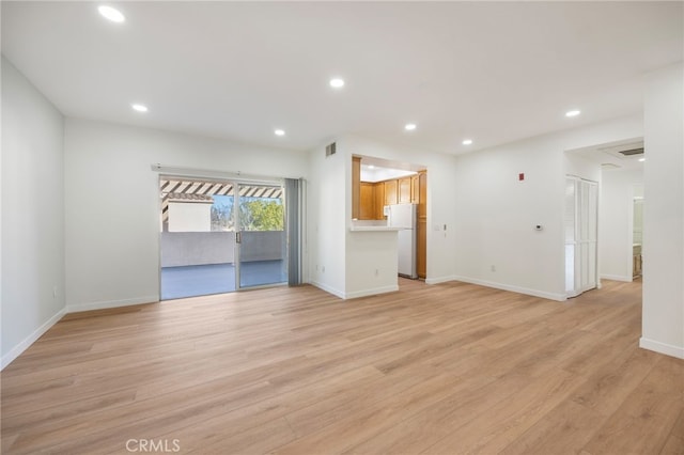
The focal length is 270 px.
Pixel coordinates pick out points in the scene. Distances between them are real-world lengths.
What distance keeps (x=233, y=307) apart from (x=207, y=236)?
16.3ft

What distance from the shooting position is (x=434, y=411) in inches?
70.8

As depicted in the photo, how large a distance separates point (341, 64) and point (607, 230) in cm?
719

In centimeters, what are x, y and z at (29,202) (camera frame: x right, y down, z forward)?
(-326, -26, 287)

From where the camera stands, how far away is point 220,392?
2.02 m

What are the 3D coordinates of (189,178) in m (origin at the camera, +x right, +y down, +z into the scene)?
(-2.60, -0.83, 4.70)

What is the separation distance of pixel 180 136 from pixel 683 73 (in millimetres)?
6113

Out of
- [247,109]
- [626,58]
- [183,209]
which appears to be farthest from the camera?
[183,209]

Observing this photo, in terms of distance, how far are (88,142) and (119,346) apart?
3011mm

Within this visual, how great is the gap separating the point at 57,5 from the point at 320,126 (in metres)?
2.83

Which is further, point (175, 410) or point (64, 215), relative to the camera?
point (64, 215)

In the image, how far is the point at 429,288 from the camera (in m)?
5.25

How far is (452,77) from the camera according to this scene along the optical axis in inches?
110

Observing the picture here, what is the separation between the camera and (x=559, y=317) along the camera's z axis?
11.8 feet

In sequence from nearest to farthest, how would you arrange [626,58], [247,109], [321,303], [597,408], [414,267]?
[597,408], [626,58], [247,109], [321,303], [414,267]

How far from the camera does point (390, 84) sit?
2951mm

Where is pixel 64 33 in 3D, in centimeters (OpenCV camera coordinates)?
(-218, -153, 216)

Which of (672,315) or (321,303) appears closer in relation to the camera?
(672,315)

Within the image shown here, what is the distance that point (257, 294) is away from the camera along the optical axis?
4.86 metres

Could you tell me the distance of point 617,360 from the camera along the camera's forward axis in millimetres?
2480

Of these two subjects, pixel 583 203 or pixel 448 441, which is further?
pixel 583 203

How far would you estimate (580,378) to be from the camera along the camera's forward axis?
7.17 ft

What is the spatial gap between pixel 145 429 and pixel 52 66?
3.30 m
